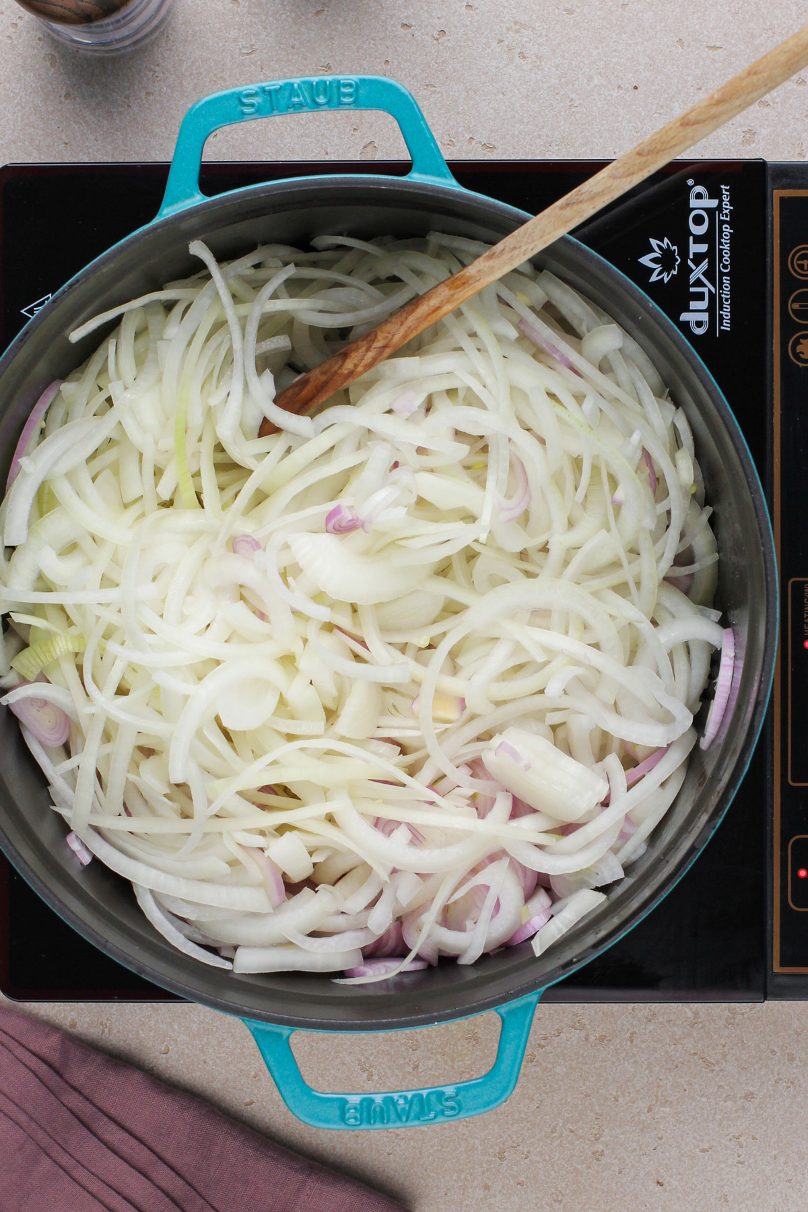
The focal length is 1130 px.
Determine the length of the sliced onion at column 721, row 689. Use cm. 4.0 centimeters
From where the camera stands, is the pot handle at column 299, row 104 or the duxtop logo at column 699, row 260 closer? the pot handle
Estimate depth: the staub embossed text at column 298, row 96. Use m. 0.347 meters
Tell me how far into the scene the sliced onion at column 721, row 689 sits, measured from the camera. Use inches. 14.8 inches
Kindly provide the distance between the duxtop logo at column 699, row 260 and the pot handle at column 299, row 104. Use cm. 15.4 centimeters
